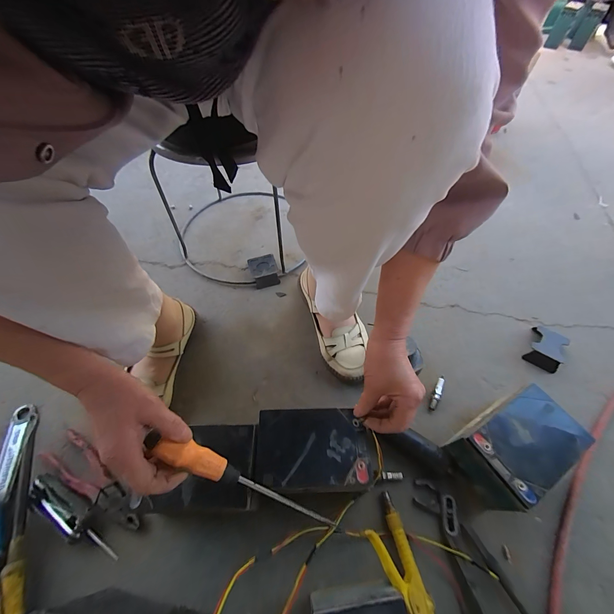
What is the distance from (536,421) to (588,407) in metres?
0.209

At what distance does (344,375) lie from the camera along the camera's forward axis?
50.5 cm

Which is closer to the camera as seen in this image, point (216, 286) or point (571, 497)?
point (571, 497)

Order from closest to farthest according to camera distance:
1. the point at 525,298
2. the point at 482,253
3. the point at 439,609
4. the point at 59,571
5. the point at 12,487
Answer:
the point at 439,609, the point at 59,571, the point at 12,487, the point at 525,298, the point at 482,253

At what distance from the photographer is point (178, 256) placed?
0.699 meters

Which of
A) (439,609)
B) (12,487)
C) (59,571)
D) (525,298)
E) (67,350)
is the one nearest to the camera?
(67,350)

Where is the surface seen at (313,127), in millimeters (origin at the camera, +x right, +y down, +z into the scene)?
(3, -90, 143)

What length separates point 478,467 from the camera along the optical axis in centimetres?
39.1

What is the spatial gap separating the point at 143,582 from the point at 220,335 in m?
0.369

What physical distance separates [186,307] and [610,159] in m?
1.487

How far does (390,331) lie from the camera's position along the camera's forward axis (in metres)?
0.355

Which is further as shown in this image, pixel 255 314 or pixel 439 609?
pixel 255 314

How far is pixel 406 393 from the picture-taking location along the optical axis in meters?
0.340

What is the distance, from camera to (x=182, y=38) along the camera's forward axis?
15.4 centimetres

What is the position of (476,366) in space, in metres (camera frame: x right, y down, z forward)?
(0.327, 0.114, 0.550)

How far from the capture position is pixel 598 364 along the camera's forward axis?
543 mm

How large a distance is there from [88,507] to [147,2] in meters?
0.567

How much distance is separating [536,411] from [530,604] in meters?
0.232

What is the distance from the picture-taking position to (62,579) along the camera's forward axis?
0.386 m

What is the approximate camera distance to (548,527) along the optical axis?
0.409m

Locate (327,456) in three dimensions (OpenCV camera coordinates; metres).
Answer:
(0.027, 0.195, 0.372)

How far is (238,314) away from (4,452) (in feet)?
1.420
